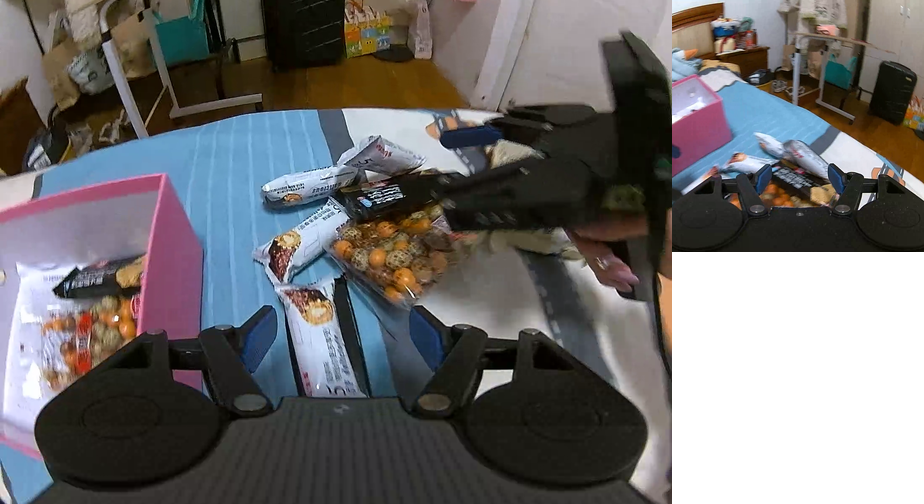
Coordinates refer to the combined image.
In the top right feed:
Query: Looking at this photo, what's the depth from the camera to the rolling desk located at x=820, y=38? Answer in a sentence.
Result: That's 67.0 cm.
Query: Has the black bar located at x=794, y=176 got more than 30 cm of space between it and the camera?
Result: Nope
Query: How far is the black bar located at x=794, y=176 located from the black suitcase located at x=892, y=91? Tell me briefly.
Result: approx 123.2 cm
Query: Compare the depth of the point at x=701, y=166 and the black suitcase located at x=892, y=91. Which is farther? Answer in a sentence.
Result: The black suitcase located at x=892, y=91 is deeper.
